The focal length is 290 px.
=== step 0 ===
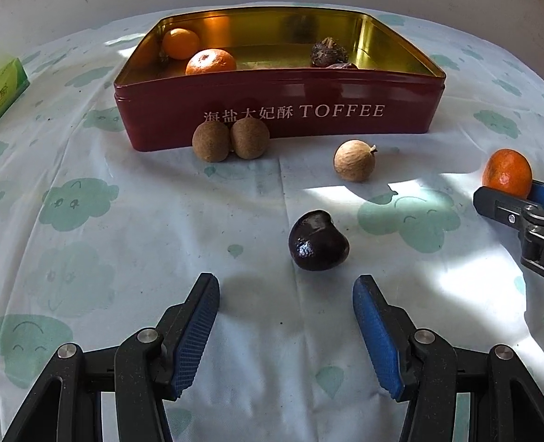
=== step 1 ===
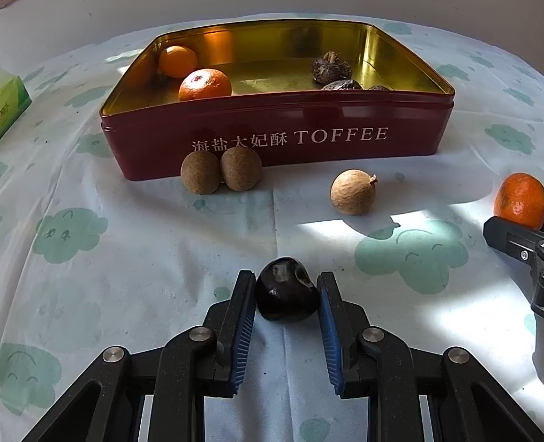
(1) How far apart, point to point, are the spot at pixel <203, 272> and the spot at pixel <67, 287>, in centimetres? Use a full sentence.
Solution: Between the spot at pixel <203, 272> and the spot at pixel <67, 287>, the distance is 8.4 cm.
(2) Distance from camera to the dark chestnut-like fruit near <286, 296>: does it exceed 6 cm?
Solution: yep
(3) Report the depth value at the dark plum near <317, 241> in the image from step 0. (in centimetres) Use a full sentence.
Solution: The picture puts the dark plum near <317, 241> in the image from step 0 at a depth of 12.2 cm.
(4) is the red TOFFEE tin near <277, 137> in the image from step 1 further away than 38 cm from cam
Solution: nope
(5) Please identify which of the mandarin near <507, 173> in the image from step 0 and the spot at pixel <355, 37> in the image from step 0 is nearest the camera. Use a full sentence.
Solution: The nearer to the camera, of the mandarin near <507, 173> in the image from step 0 and the spot at pixel <355, 37> in the image from step 0, is the mandarin near <507, 173> in the image from step 0.
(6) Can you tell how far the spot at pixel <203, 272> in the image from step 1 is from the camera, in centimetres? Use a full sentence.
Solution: The depth of the spot at pixel <203, 272> in the image from step 1 is 13.7 cm.
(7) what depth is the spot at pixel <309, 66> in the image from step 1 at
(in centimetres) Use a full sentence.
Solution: The camera depth at the spot at pixel <309, 66> in the image from step 1 is 27.4 cm.
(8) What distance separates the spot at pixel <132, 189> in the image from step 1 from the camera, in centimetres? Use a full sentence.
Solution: The range from the camera to the spot at pixel <132, 189> in the image from step 1 is 17.2 cm.
